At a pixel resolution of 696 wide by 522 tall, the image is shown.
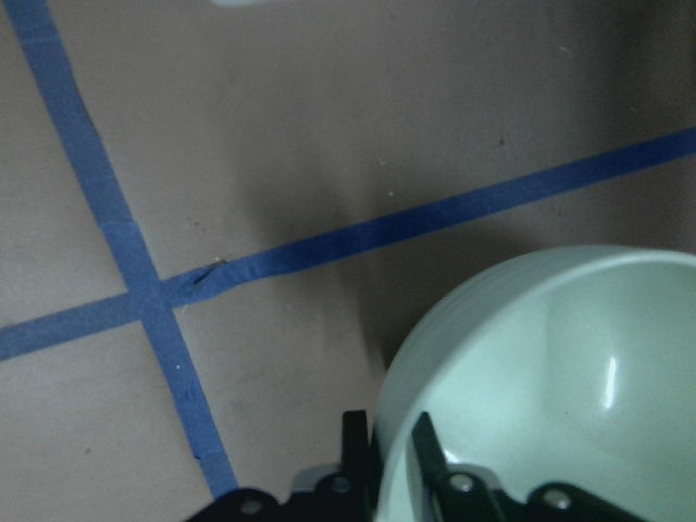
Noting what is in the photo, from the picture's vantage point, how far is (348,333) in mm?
178

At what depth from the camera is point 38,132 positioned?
0.448ft

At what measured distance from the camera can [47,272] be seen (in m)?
0.15

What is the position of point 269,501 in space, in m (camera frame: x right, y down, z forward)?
(-0.017, 0.050, 0.105)

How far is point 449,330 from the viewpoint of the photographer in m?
0.14

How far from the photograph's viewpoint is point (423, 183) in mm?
167

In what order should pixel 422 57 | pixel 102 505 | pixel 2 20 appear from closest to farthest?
pixel 2 20
pixel 422 57
pixel 102 505

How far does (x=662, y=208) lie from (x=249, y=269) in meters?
0.16

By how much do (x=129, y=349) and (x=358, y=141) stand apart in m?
0.10

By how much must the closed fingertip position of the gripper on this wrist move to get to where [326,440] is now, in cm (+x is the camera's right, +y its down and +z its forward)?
(-2.1, 1.0, 3.0)

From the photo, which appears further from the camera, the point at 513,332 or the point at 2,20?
the point at 513,332

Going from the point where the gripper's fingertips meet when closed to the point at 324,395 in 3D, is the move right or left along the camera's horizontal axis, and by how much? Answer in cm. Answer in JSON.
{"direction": "left", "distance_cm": 2.1}

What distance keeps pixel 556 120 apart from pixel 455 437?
0.401 ft

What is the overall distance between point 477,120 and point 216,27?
0.08 meters

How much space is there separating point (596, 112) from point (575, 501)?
0.420 ft

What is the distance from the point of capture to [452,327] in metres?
0.14

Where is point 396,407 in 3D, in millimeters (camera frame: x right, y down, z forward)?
(13, 40, 139)

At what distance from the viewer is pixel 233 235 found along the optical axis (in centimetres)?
15.8

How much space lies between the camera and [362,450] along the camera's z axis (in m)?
0.13

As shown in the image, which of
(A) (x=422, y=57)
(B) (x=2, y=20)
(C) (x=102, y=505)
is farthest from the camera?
(C) (x=102, y=505)

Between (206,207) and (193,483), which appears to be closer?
(206,207)

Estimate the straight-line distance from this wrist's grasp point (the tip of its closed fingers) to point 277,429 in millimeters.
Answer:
45

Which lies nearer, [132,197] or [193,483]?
[132,197]

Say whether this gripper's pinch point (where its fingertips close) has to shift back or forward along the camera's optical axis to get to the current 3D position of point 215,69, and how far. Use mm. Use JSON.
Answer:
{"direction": "back", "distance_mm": 18}

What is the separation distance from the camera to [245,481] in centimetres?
18.8

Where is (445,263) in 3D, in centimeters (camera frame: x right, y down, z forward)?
(3.3, 0.1, 17.8)

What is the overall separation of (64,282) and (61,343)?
0.02m
